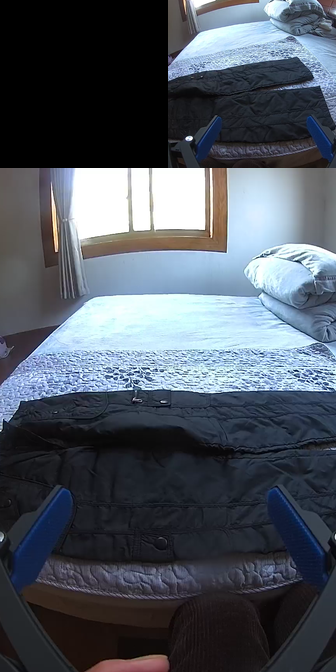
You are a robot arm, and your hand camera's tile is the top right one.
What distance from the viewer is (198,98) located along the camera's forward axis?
448mm

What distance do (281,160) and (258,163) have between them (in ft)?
0.28

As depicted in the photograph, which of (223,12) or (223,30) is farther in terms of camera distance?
(223,12)

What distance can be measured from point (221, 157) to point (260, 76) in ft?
1.26

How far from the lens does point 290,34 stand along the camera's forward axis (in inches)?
37.45

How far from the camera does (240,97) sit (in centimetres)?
43.9

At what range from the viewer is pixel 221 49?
0.91 metres

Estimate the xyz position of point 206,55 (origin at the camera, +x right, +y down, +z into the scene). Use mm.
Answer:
(-410, -258, 873)

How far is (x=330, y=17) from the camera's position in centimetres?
84.8

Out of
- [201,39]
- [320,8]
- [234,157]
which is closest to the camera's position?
[234,157]

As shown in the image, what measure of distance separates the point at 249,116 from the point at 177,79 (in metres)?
0.59

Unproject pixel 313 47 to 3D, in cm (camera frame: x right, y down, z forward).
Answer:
(47.6, -29.6, 70.4)

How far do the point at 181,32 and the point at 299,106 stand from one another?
109.52 inches

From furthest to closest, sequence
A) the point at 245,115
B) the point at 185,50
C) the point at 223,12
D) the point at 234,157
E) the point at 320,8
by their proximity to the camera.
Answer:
the point at 223,12 > the point at 185,50 > the point at 320,8 > the point at 245,115 > the point at 234,157

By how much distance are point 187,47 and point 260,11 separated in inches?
62.53

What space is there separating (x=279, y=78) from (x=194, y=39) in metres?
1.45

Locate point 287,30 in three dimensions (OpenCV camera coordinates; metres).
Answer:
(0.362, -0.567, 0.965)

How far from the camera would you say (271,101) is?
39.9 centimetres

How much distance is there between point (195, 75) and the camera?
595mm

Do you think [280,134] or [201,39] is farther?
[201,39]

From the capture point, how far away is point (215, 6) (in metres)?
1.69

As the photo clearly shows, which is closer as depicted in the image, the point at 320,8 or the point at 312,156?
the point at 312,156

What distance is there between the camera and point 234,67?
23.56 inches
